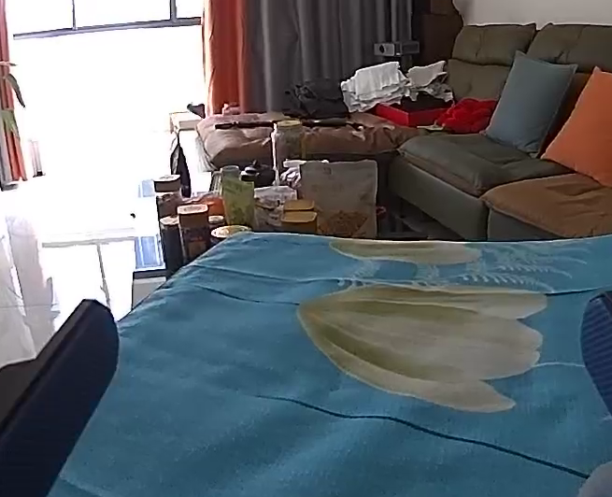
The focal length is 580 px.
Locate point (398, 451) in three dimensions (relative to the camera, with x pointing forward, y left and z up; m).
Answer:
(0.247, -0.040, -0.093)

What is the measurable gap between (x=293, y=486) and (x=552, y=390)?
5.54 inches

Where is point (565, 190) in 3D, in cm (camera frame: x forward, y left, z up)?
(164.1, -79.7, 15.9)

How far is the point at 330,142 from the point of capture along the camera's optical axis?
242.4 cm

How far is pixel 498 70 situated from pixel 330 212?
1806 mm

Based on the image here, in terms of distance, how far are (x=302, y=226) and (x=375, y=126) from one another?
1634 mm

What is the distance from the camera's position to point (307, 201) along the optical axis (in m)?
1.19

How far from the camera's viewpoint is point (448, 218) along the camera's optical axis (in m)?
2.08

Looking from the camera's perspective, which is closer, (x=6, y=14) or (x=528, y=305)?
(x=528, y=305)

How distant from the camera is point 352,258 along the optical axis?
0.45 meters

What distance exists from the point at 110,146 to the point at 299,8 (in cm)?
158.5

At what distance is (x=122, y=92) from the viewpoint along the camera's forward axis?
3.67m

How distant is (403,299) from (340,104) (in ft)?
9.07

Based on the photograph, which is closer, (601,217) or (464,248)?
(464,248)

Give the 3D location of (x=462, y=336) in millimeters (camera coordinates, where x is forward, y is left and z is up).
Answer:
(335, -92, -55)

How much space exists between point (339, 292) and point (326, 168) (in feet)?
2.75

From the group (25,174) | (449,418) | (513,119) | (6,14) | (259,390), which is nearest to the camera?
(449,418)

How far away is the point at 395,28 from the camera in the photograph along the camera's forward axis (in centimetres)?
368.2

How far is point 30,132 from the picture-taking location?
3496 mm

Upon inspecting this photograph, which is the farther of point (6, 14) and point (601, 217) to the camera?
point (6, 14)

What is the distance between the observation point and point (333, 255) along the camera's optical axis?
0.47m

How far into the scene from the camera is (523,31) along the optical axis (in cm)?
250.9

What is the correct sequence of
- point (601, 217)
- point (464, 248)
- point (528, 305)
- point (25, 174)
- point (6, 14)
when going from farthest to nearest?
point (25, 174) > point (6, 14) > point (601, 217) > point (464, 248) > point (528, 305)
